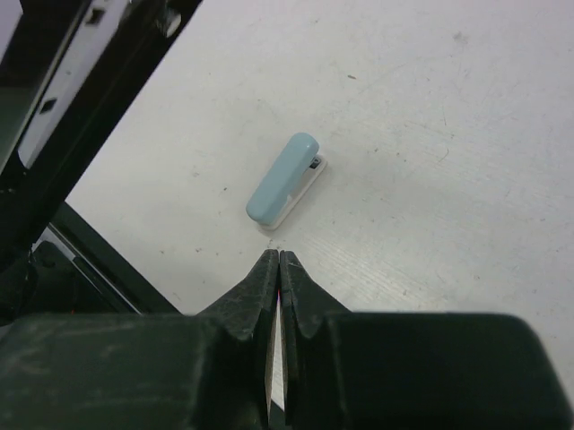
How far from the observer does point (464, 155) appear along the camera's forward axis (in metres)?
0.35

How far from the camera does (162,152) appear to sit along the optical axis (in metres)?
0.49

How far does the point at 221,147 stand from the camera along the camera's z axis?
0.46 metres

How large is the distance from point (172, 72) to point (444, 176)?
437 mm

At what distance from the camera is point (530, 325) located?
278 mm

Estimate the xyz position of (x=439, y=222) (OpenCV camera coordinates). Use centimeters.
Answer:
(14.5, 0.8, 33.2)

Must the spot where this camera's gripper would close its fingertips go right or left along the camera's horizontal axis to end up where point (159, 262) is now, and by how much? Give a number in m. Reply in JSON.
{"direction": "left", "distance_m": 0.148}

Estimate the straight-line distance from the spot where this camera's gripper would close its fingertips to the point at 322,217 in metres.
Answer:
0.23

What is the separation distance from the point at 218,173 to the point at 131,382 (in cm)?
42.5

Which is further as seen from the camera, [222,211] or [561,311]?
[222,211]

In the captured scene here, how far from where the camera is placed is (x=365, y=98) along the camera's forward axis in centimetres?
41.6

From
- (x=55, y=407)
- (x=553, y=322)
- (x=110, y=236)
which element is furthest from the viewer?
(x=110, y=236)

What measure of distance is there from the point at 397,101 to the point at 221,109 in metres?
0.23

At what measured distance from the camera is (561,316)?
0.27 m

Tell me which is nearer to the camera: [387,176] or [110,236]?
[387,176]

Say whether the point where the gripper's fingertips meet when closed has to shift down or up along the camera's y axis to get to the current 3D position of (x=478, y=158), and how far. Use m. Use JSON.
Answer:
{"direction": "up", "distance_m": 0.073}

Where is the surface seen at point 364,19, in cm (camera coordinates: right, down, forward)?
(10.6, -25.9, 46.6)

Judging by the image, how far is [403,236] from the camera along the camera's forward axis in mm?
338

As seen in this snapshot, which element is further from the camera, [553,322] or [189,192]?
[189,192]

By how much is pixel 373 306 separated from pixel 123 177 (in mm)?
382

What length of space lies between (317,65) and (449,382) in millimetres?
480

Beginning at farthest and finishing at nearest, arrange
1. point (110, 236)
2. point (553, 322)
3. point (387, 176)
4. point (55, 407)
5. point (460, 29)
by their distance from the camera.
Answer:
point (110, 236) → point (460, 29) → point (387, 176) → point (553, 322) → point (55, 407)

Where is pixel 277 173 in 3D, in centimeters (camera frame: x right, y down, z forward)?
(-0.8, -4.1, 36.2)

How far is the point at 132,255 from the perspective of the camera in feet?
1.44

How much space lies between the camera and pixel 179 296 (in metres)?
0.39

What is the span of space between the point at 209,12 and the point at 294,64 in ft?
0.73

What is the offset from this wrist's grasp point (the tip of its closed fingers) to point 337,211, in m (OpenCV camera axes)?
(0.058, -0.021, 0.221)
